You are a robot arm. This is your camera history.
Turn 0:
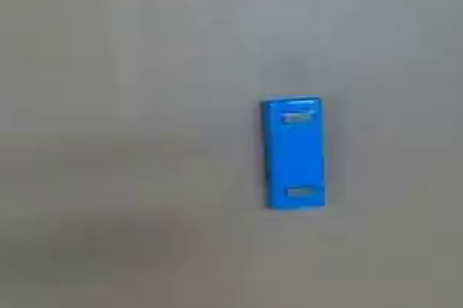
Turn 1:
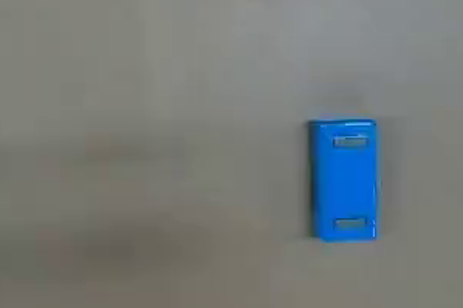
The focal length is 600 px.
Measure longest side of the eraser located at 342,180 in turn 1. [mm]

110 mm

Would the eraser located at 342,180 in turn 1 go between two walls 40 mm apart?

no

